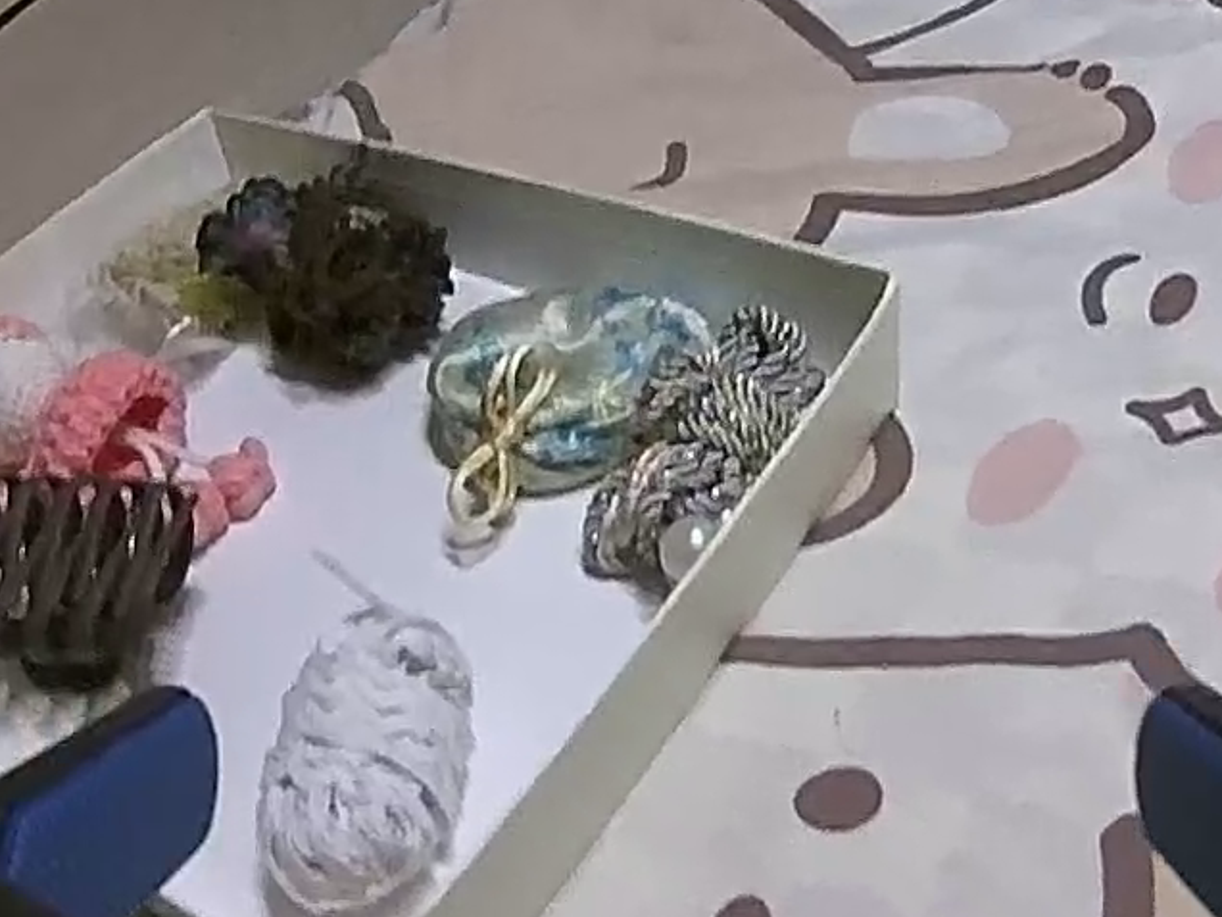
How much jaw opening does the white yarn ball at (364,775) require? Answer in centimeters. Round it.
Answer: 5 centimeters
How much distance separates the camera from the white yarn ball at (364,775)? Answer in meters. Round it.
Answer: 0.32 meters
